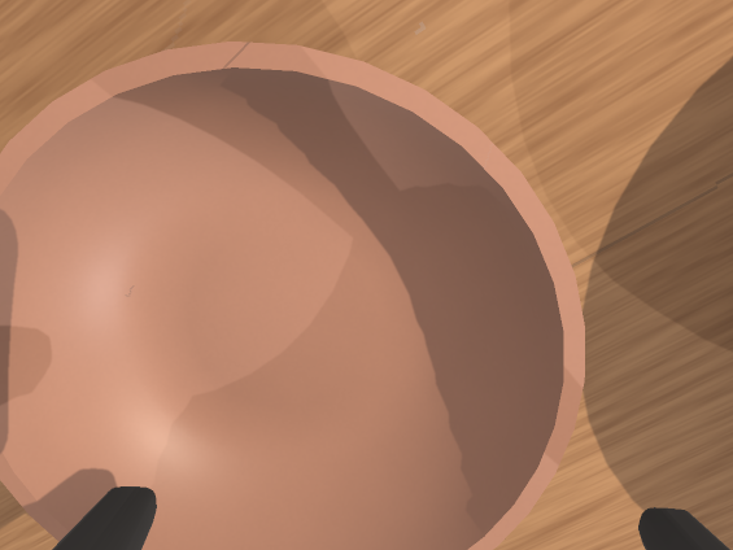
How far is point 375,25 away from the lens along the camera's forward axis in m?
0.101

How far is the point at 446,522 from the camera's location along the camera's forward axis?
105 mm

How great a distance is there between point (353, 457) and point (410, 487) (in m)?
0.013

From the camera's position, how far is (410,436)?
0.115 m

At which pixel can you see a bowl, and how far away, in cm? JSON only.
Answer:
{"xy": [267, 328], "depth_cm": 11.3}

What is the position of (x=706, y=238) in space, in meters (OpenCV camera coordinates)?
(0.061, -0.006, 0.111)

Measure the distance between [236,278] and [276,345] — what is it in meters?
0.015

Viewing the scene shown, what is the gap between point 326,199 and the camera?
0.346 feet

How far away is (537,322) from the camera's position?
9.4cm

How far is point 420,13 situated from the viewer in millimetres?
100

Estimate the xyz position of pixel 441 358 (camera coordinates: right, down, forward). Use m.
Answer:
(0.014, 0.015, 0.112)

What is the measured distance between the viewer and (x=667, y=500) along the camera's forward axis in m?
0.129

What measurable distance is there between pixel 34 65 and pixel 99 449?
0.221 feet

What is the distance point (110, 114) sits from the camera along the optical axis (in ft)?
0.270

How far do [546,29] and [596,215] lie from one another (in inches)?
1.29
